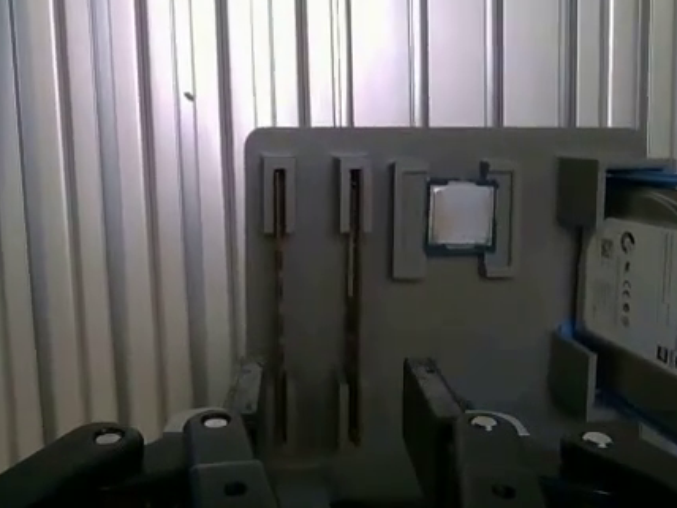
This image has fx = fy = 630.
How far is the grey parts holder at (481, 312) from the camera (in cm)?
32.9
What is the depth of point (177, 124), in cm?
31.5
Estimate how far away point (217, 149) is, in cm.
31.7
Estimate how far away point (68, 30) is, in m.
0.308
